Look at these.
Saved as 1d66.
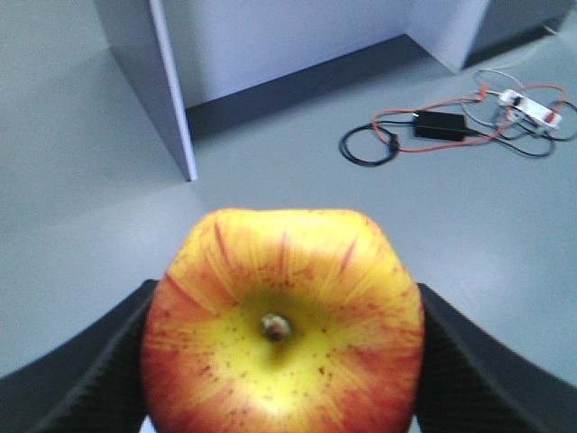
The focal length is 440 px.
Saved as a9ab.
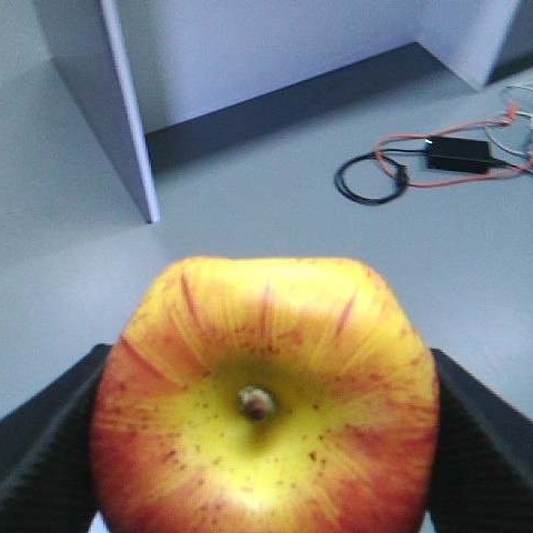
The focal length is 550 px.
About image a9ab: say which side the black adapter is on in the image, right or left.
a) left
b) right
b)
